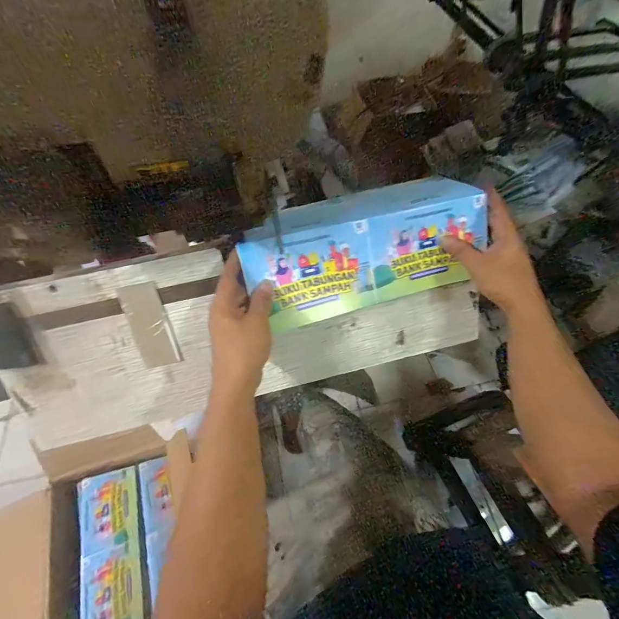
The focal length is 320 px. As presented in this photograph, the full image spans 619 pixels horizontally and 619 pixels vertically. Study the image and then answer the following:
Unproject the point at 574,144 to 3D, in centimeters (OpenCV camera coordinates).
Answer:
(62.4, -38.8, 75.4)

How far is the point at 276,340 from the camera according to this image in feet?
1.388

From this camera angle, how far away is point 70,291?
359 mm

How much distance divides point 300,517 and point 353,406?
0.639 m

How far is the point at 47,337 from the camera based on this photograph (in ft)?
1.197

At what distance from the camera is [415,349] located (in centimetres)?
45.6

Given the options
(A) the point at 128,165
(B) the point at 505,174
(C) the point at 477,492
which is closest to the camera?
(A) the point at 128,165

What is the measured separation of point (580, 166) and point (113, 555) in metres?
1.394

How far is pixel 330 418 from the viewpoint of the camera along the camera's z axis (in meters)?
0.597

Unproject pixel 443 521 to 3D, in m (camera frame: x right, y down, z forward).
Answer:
(0.188, 0.297, 0.449)

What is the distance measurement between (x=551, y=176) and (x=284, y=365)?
0.905 m

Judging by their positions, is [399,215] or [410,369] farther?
[410,369]

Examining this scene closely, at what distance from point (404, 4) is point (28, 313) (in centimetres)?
196.0

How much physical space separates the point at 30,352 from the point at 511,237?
57.0 cm

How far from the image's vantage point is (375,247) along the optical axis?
392mm

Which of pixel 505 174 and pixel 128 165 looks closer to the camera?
pixel 128 165

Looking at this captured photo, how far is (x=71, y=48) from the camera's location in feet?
1.002

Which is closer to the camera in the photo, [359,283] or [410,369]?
[359,283]

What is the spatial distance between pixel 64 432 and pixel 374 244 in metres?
0.457

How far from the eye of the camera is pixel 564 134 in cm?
76.2

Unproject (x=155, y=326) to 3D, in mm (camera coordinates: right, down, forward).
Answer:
(-183, 20, 380)

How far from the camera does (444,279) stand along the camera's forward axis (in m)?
0.426

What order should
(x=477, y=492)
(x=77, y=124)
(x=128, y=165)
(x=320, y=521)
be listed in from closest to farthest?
1. (x=77, y=124)
2. (x=128, y=165)
3. (x=320, y=521)
4. (x=477, y=492)
